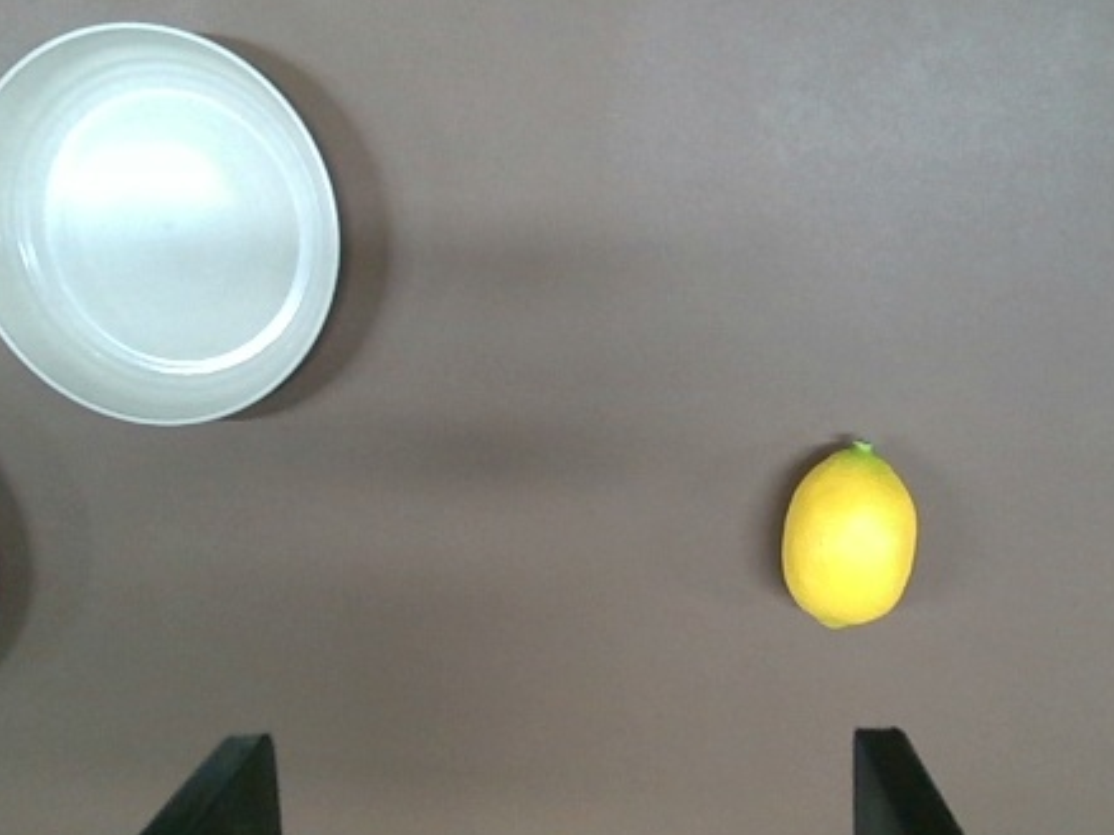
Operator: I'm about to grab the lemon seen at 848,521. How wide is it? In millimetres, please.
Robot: 63mm
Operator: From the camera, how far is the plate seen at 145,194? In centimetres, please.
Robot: 50.0cm
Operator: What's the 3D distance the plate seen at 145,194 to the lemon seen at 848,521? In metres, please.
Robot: 0.387m
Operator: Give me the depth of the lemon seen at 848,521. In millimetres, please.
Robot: 453mm
